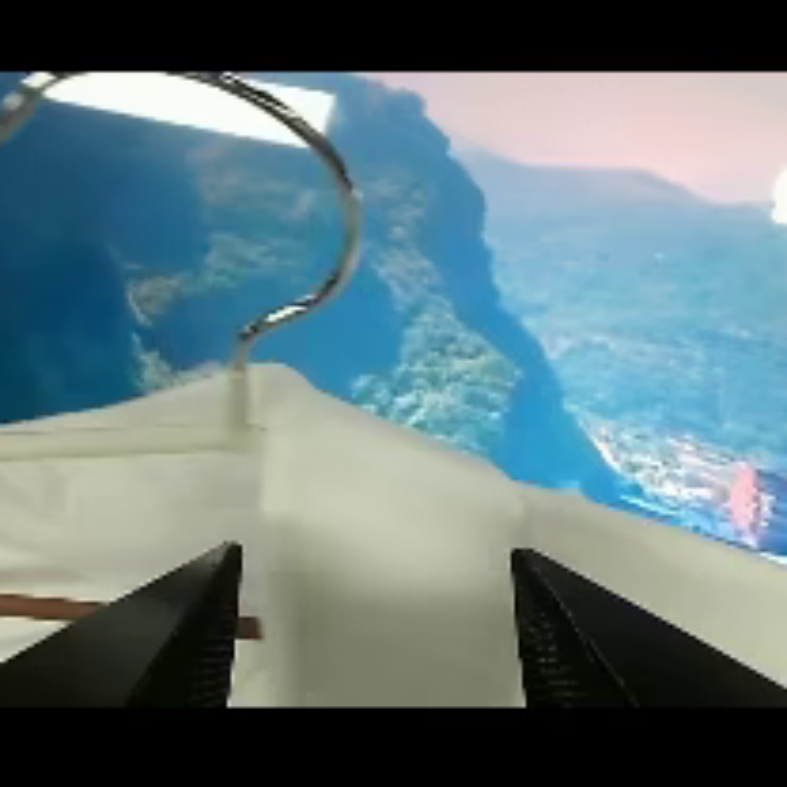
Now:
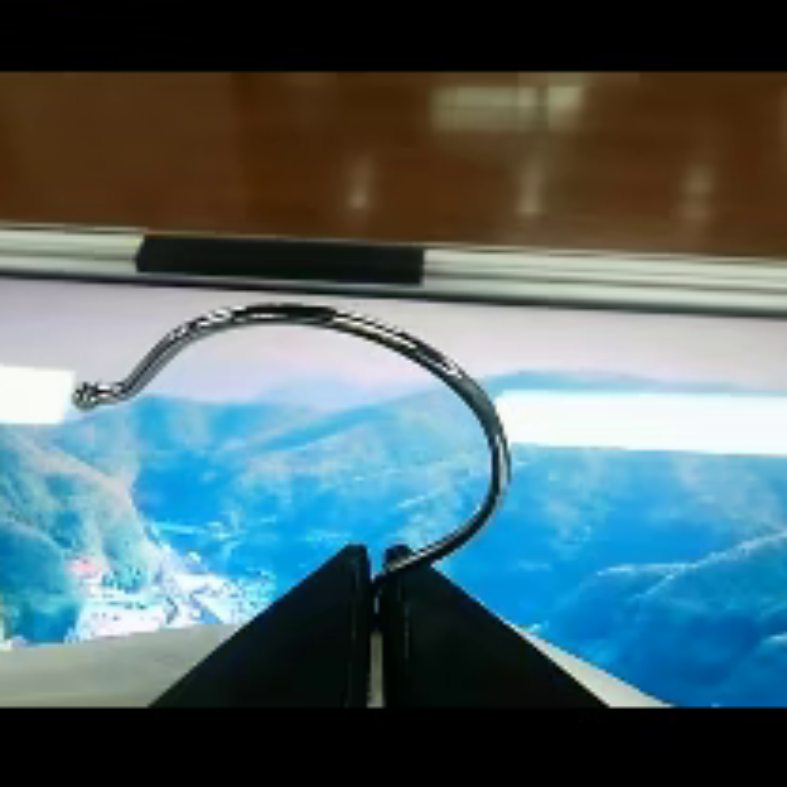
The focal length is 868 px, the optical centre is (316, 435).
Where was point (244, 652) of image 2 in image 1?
on the gripper
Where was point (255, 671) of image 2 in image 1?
on the gripper
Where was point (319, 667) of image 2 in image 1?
on the gripper
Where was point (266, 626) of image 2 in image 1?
on the gripper
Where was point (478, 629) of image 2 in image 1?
on the gripper
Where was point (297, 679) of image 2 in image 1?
on the gripper
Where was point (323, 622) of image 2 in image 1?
on the gripper
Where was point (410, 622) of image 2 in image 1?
on the gripper
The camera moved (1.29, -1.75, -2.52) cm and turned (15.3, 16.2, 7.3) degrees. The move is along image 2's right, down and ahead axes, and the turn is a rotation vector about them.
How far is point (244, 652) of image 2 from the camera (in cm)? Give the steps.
Match in image 1: it moves with the camera, so can't triangulate
Estimated depth ≈ 11.5 cm
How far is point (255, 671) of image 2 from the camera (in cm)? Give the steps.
Match in image 1: it moves with the camera, so can't triangulate
Estimated depth ≈ 10.9 cm
